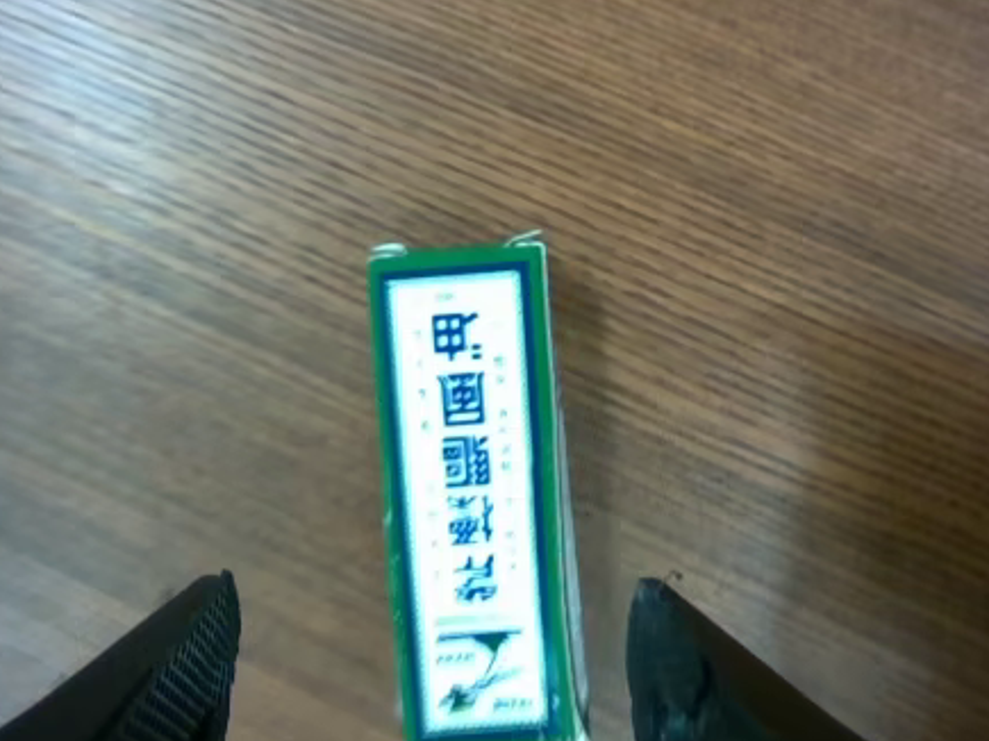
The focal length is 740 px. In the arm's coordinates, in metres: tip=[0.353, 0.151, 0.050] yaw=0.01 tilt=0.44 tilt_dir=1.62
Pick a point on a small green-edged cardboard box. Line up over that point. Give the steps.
Small green-edged cardboard box: pixel (474, 501)
Spot straight below the gripper: (435, 544)
Gap right in the picture ≈ 0.006 m
Gap up in the picture ≈ 0.008 m
Picture right, in the arm's axes = (cos(yaw), sin(yaw)) = (cos(0.01), sin(0.01)) = (1.000, 0.010)
Picture up, in the arm's axes = (-sin(yaw), cos(yaw)) = (-0.010, 1.000)
Move = gap right · picture right + gap up · picture up = 0.006 · (1.000, 0.010) + 0.008 · (-0.010, 1.000) = (0.006, 0.008) m
New position = tip + move = (0.353, 0.151) + (0.006, 0.008) = (0.359, 0.159) m
Length of the move = √(0.006² + 0.008²) = 0.010 m
Lined up before the move (within 0.02 m)? 0.010 < 0.02, so yes
